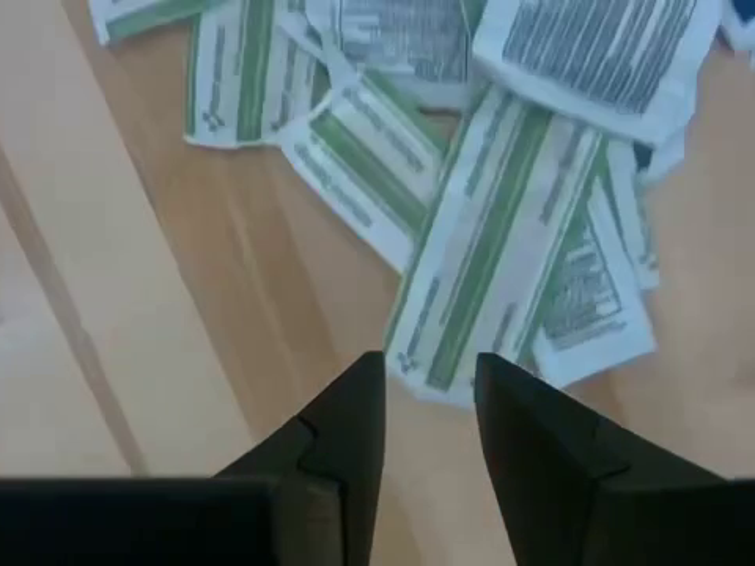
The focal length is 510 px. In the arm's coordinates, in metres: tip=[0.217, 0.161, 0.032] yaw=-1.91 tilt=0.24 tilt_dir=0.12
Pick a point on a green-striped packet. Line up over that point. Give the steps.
Green-striped packet: pixel (464, 313)
Going straight down, the gripper lands at: (434, 330)
Error right in the picture: about 0.009 m
Error up in the picture: about 0.005 m
Picture right, in the arm's axes = (cos(yaw), sin(yaw)) = (cos(-1.91), sin(-1.91)) = (-0.333, -0.943)
Picture up, in the arm's axes = (-sin(yaw), cos(yaw)) = (0.943, -0.333)
Move = error right * picture right + error up * picture up = 0.009 * (-0.333, -0.943) + 0.005 * (0.943, -0.333) = (0.002, -0.010) m
Target = tip + move = (0.217, 0.161) + (0.002, -0.010) = (0.219, 0.151) m
Distance to move = sqrt(0.002^2 + (-0.010)^2) = 0.010 m
Lined up to begin with (within 0.02 m)? 0.010 < 0.02, so yes
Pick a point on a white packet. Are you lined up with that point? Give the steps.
White packet: pixel (600, 57)
Going straight down, the gripper lands at: (434, 330)
Error right in the picture: about 0.040 m
Error up in the picture: about 0.071 m
Picture right, in the arm's axes = (cos(yaw), sin(yaw)) = (cos(-1.91), sin(-1.91)) = (-0.333, -0.943)
Picture up, in the arm's axes = (-sin(yaw), cos(yaw)) = (0.943, -0.333)
Move = error right * picture right + error up * picture up = 0.040 * (-0.333, -0.943) + 0.071 * (0.943, -0.333) = (0.054, -0.061) m
Target = tip + move = (0.217, 0.161) + (0.054, -0.061) = (0.271, 0.100) m
Distance to move = sqrt(0.054^2 + (-0.061)^2) = 0.081 m
Lined up (within 0.02 m)? 0.081 >= 0.02, so no
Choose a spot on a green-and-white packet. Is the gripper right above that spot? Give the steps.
Green-and-white packet: pixel (593, 337)
Going straight down, the gripper lands at: (434, 330)
Error right in the picture: about 0.045 m
Error up in the picture: about -0.001 m
Picture right, in the arm's axes = (cos(yaw), sin(yaw)) = (cos(-1.91), sin(-1.91)) = (-0.333, -0.943)
Picture up, in the arm's axes = (-sin(yaw), cos(yaw)) = (0.943, -0.333)
Move = error right * picture right + error up * picture up = 0.045 * (-0.333, -0.943) + (-0.001) * (0.943, -0.333) = (-0.016, -0.042) m
Target = tip + move = (0.217, 0.161) + (-0.016, -0.042) = (0.201, 0.119) m
Distance to move = sqrt((-0.016)^2 + (-0.042)^2) = 0.045 m
Lined up (within 0.02 m)? 0.045 >= 0.02, so no
